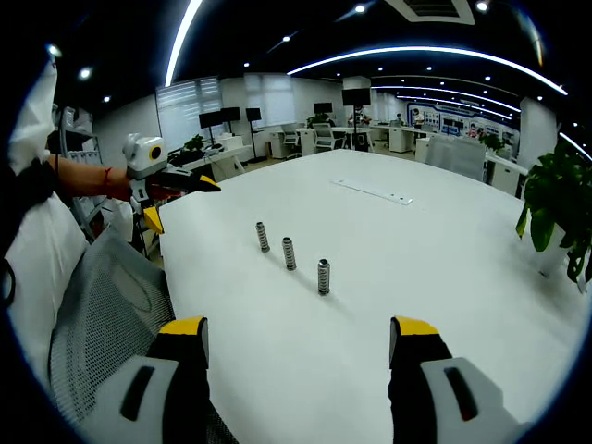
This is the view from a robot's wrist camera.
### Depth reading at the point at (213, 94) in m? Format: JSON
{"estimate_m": 3.59}

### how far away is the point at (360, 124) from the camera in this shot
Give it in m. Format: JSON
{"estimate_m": 3.68}

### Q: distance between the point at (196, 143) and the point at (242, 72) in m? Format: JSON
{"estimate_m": 2.90}

